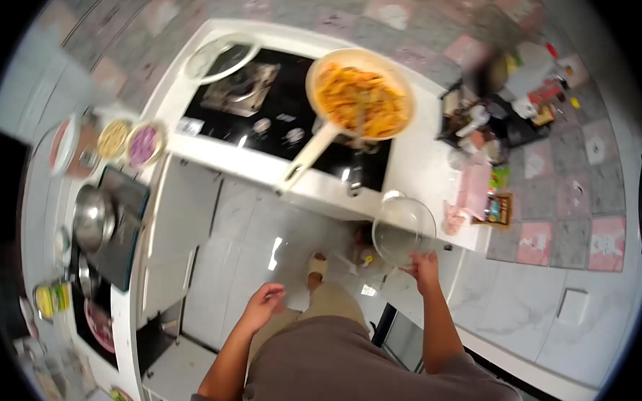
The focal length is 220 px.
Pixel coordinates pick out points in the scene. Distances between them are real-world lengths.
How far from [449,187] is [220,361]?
86.4 centimetres

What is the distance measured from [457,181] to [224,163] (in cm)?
82.3

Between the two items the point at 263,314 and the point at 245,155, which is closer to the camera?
the point at 263,314

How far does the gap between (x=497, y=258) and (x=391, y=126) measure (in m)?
0.620

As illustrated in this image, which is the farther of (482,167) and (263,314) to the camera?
(482,167)

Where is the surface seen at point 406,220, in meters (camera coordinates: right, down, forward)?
(0.270, 0.062, 0.658)

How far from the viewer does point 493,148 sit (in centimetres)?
69.6

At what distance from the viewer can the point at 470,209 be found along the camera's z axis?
69.1 centimetres

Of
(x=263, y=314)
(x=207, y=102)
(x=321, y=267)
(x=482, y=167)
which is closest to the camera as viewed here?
(x=263, y=314)

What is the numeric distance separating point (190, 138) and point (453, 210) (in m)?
0.950

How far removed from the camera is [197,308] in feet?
4.057

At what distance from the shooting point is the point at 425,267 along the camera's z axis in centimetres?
48.7

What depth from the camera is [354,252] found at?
1320mm

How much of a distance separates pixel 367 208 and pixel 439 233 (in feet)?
1.003

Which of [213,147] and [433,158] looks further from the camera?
[433,158]

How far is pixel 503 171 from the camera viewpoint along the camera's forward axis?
2.297 ft

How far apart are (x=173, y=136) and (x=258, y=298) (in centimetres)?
59.7

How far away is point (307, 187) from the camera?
2.113ft

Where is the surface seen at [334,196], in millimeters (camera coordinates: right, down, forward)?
(41, -11, 653)

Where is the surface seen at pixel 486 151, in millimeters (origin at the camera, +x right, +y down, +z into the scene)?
(657, -196, 681)

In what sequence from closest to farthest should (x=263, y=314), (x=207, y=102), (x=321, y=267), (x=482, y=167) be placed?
(x=263, y=314) → (x=207, y=102) → (x=482, y=167) → (x=321, y=267)

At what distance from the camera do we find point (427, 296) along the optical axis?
0.456 m

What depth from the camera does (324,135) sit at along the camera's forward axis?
0.510 m
